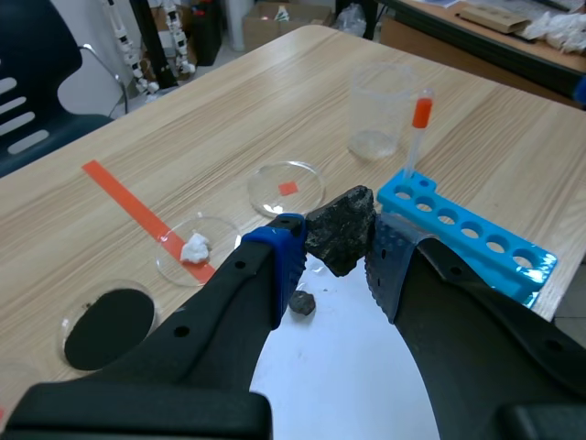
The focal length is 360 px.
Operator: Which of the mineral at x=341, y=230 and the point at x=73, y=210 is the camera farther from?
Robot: The point at x=73, y=210
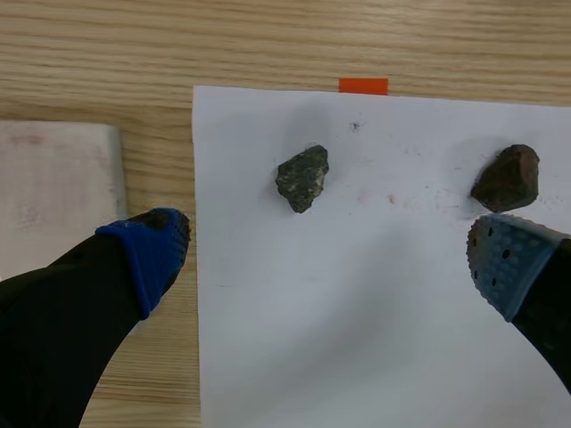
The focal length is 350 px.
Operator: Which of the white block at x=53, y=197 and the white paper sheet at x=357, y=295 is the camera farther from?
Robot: The white paper sheet
